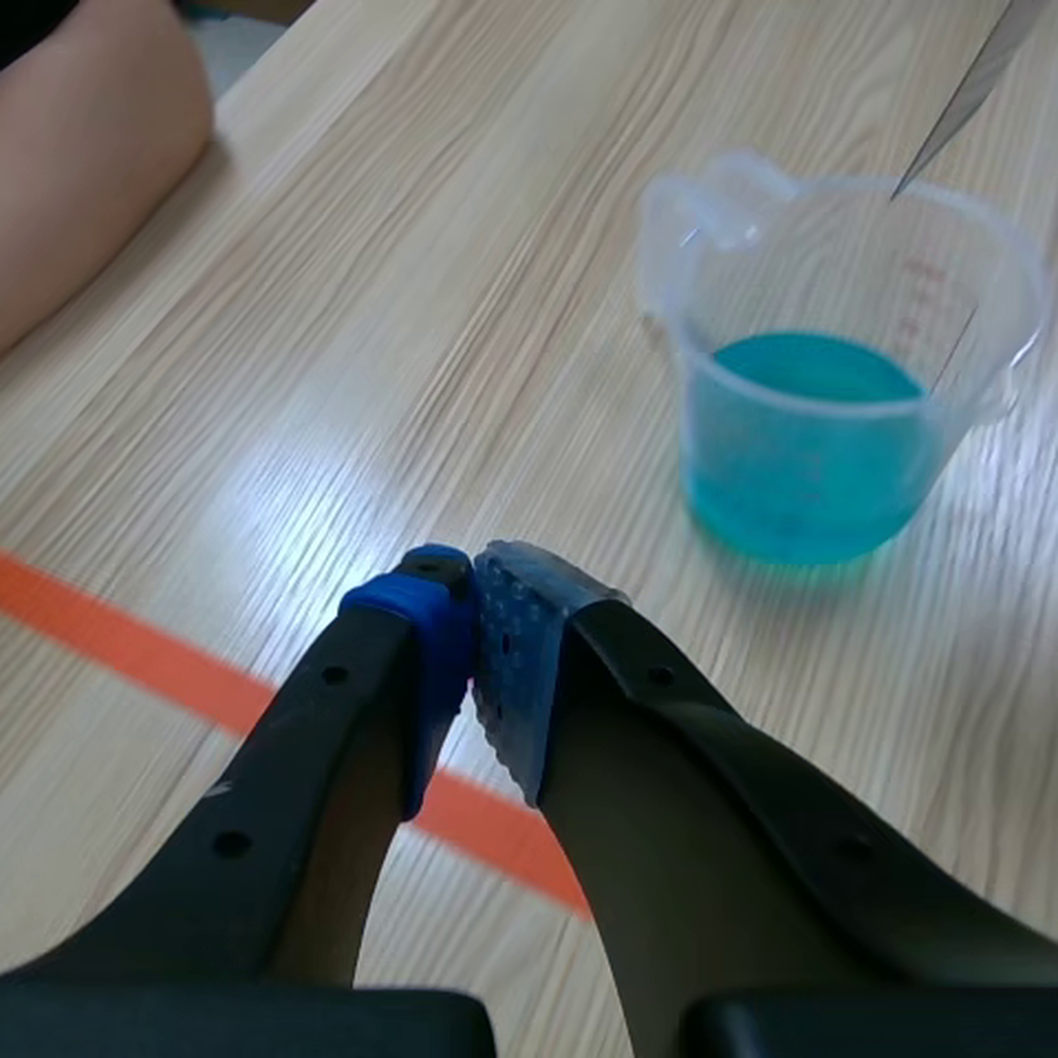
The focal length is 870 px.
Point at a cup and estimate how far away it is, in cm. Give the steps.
Pixel: (849, 325)
Endpoints: (790, 561), (859, 180)
Size in the image = √((859 - 790)² + (561 - 180)²) = 387 px
Physical size ≈ 11.4 cm
Distance from the camera = focal length · physical size / size in the image = 870 · 11.4 / 387 = 25.6 cm
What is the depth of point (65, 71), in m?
0.366
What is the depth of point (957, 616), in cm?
26.7
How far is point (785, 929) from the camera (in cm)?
6.1
